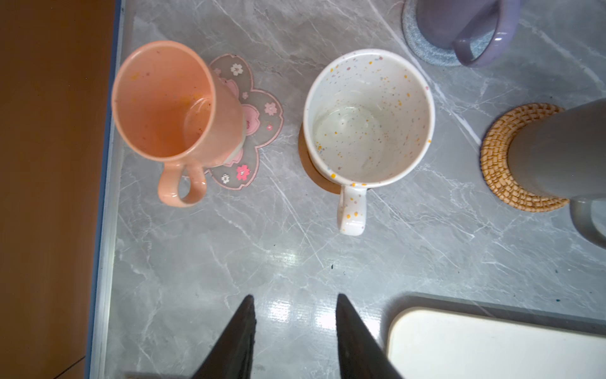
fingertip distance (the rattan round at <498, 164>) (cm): 26.9
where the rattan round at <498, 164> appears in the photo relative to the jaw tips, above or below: above
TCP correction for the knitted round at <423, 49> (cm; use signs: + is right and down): (14.7, -10.9)
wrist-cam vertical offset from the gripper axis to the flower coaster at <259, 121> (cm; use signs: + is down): -3.8
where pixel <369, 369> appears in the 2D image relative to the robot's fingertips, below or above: below
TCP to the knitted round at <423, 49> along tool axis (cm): 21.4
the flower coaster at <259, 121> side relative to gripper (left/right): left
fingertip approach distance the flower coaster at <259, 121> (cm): 20.3
